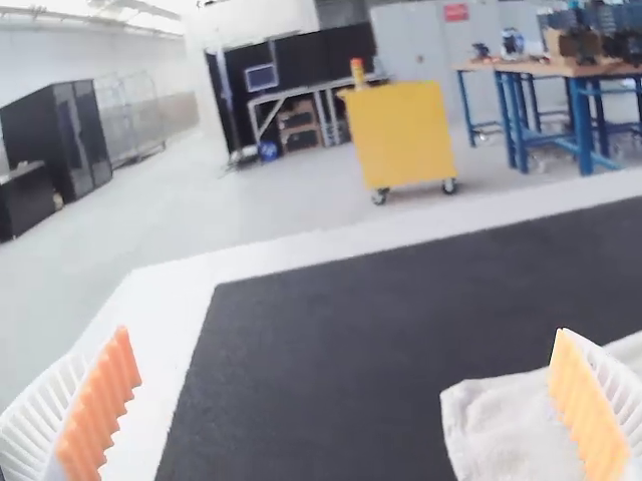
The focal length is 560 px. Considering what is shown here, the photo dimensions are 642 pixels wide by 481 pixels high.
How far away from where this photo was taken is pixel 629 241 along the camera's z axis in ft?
2.429

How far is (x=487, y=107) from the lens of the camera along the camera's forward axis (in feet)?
20.330

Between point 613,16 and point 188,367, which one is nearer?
point 188,367

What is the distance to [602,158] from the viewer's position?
342.7 centimetres

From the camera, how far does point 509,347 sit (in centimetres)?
55.7

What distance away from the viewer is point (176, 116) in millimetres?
8635

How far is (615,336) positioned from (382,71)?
645.3 cm

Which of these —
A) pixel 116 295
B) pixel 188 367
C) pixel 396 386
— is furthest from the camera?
pixel 116 295

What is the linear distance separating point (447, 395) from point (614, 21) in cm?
369.5

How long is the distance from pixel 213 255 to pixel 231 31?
7116mm

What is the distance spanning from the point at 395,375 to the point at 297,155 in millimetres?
6081

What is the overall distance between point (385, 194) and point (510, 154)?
4.183 feet

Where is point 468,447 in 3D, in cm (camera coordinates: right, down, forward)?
(10.1, 16.3, 42.1)

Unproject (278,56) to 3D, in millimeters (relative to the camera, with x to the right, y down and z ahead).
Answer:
(-830, -2379, 6395)

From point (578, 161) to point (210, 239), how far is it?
2.983m

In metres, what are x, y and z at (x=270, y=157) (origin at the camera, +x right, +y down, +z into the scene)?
(-0.897, -1.099, 6.463)

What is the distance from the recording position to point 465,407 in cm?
47.3

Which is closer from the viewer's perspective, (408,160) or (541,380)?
(541,380)

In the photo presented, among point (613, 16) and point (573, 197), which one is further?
point (613, 16)

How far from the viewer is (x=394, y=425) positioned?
1.557 ft

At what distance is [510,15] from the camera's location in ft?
20.862

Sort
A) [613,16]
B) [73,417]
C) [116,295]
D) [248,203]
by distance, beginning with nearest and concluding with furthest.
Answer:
1. [73,417]
2. [116,295]
3. [613,16]
4. [248,203]

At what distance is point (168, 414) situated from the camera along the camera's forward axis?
55.3 cm
